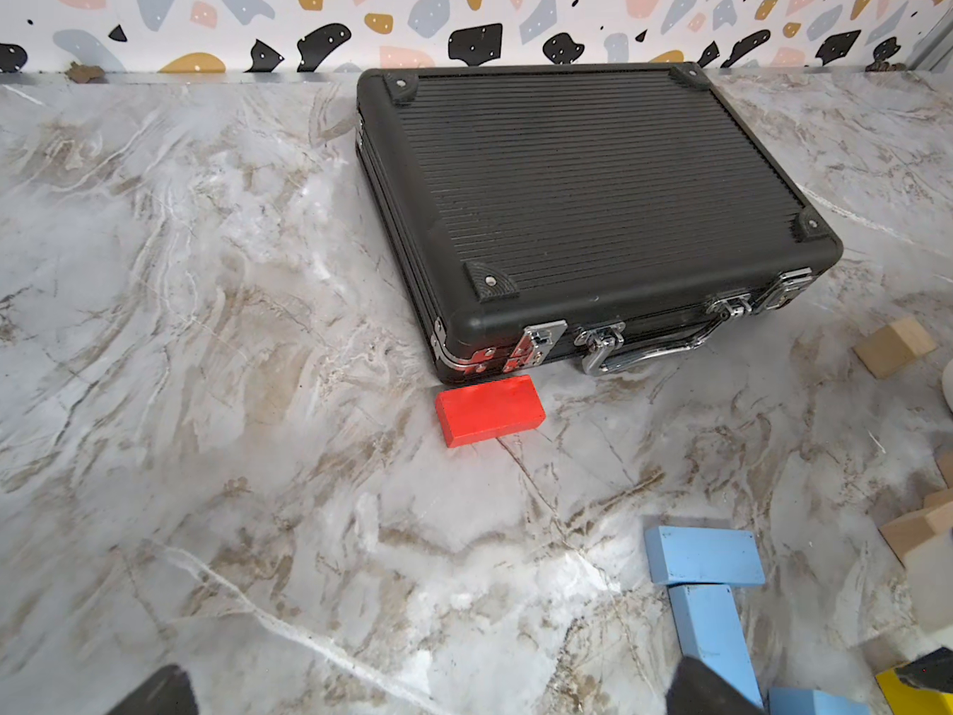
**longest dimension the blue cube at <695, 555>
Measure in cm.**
6.4 centimeters

